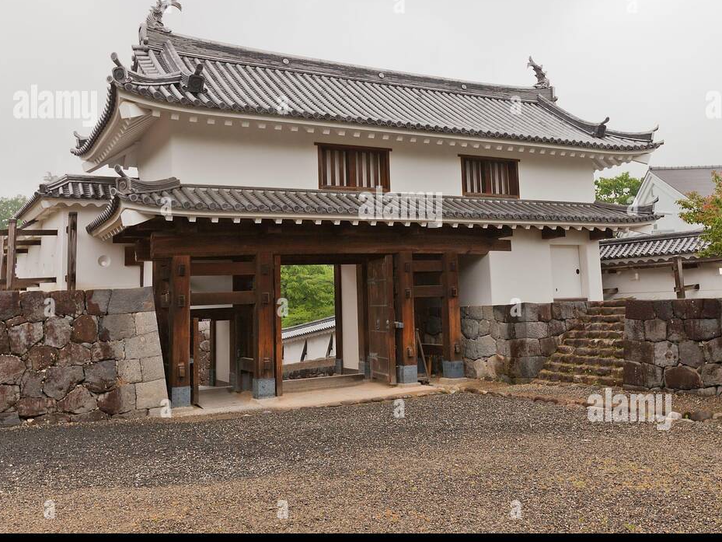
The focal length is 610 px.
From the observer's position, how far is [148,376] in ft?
36.3

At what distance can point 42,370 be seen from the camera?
10499 mm

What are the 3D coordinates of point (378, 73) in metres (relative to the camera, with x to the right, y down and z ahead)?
(0.49, -5.65, 17.09)

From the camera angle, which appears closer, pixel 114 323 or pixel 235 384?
pixel 114 323

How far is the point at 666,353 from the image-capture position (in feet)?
35.5

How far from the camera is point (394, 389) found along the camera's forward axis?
1329 cm

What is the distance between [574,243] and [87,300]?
11.9m

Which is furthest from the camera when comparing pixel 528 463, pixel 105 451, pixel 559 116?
pixel 559 116

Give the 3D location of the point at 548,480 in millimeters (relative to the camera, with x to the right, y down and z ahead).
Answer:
(1860, 2077, 5992)

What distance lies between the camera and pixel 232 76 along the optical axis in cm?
1460

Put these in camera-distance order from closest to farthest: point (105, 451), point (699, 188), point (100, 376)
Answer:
point (105, 451), point (100, 376), point (699, 188)

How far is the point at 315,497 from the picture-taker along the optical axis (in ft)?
19.0

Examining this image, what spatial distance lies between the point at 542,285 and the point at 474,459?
924 cm

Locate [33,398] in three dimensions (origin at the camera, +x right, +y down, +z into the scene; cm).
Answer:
(-535, 208, 1042)

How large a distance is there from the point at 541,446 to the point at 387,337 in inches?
258

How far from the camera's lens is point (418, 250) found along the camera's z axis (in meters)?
13.9

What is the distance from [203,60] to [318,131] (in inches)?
170

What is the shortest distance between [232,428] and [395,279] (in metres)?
5.45

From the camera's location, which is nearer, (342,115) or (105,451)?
(105,451)

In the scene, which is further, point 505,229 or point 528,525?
point 505,229

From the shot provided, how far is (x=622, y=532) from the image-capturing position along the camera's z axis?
455 centimetres

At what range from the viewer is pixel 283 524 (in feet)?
16.4
